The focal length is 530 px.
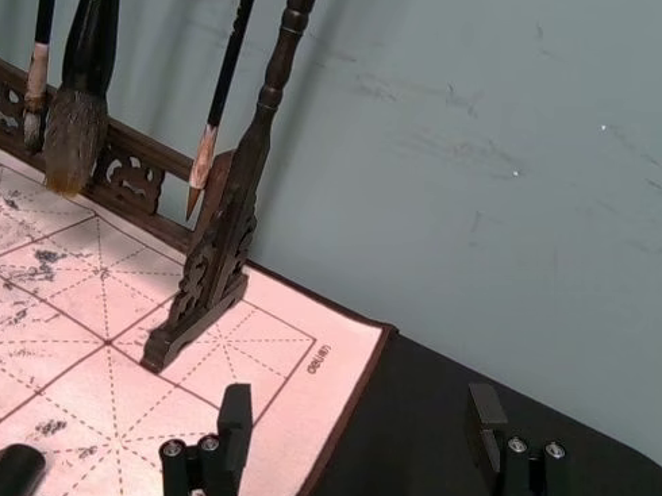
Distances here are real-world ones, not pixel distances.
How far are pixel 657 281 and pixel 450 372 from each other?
15.9cm

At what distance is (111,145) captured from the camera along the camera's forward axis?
0.325 metres

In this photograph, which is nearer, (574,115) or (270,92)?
(270,92)

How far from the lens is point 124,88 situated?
0.432 metres

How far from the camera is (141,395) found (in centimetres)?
28.9

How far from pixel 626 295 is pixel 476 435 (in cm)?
28.6

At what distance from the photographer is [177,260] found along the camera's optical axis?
1.329ft

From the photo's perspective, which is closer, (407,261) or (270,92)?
(270,92)

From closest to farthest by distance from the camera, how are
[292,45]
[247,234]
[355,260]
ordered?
1. [292,45]
2. [247,234]
3. [355,260]

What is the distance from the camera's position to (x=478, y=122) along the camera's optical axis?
36.6 cm

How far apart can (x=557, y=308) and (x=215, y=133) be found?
277 millimetres

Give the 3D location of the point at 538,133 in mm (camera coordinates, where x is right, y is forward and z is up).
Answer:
(141, 358, 78)

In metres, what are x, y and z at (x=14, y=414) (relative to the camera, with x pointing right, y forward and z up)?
(-0.151, 0.255, -0.079)

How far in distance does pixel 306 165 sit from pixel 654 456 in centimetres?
35.4

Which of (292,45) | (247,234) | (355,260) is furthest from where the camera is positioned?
(355,260)

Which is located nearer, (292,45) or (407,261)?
(292,45)

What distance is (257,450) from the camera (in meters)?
0.285

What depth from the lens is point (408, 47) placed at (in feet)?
1.187

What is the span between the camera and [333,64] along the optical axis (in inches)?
14.97

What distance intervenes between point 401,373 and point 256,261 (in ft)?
0.512

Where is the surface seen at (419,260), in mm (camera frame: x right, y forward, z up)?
(68, 412, -9)

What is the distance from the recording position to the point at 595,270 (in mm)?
378

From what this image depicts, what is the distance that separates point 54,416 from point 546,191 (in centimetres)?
32.9
